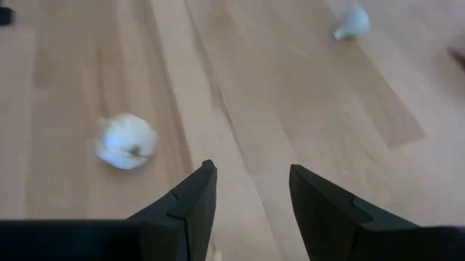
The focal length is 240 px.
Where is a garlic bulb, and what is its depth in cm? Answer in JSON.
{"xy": [128, 137], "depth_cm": 18.2}
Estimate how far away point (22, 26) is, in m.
0.287
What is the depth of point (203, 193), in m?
0.073
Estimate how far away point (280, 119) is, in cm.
24.0
